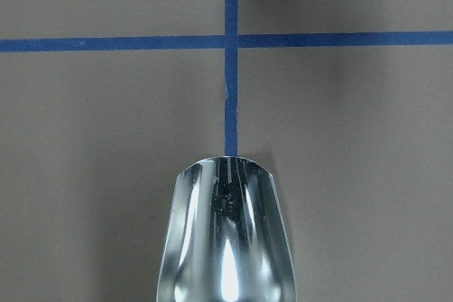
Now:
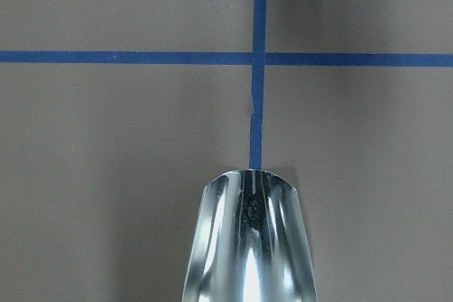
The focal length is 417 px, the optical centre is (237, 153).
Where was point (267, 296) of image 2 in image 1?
[245, 285]
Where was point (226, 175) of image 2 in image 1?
[199, 163]
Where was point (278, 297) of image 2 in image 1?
[256, 286]
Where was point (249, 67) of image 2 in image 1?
[222, 50]
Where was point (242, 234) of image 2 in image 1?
[218, 224]
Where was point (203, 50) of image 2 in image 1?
[174, 33]
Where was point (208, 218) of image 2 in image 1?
[182, 208]
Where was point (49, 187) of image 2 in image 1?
[18, 181]
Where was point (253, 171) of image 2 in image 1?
[228, 158]
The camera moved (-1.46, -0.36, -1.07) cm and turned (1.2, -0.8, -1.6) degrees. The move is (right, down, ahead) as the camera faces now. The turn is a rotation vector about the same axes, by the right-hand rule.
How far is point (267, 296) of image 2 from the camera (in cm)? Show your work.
Same point in image 1: (245, 285)
Lens distortion: small
With the camera's turn undone = (245, 285) rotated by (-1.2, 0.8, 1.6) degrees = (247, 295)
Shift in x = 247 - 267 = -20 px
Pixels from centre = 247 - 237 = 10 px
Depth = (focal length * move right - pixels from centre * move ahead) / shift = (417 * (-1.46) - 10 * (-1.07)) / (-20) = (-608.82 - (-10.7)) / (-20) = -598.12 / (-20) = 29.9 cm
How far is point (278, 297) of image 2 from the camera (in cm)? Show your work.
Same point in image 1: (256, 286)
Lens distortion: small
With the camera's turn undone = (256, 286) rotated by (-1.2, 0.8, 1.6) degrees = (258, 296)
Shift in x = 258 - 278 = -20 px
Pixels from centre = 258 - 237 = 21 px
Depth = (focal length * move right - pixels from centre * move ahead) / shift = (417 * (-1.46) - 21 * (-1.07)) / (-20) = (-608.82 - (-22.47)) / (-20) = -586.35 / (-20) = 29.3 cm
